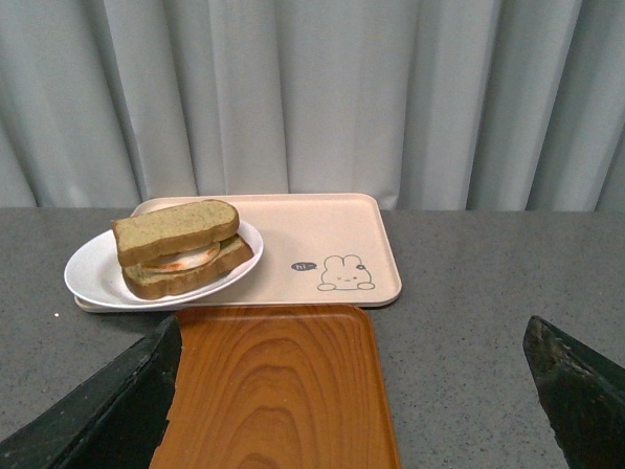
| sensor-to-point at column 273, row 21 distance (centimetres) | 53.2 |
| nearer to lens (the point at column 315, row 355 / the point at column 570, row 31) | point at column 315, row 355 |
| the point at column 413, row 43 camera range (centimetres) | 55.8 |
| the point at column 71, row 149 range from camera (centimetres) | 63.0 |
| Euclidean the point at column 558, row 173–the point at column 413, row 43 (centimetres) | 31.2 |
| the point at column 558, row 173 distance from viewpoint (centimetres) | 65.0 |
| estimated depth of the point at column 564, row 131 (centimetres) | 62.1 |
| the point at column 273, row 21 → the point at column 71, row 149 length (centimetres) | 36.3 |
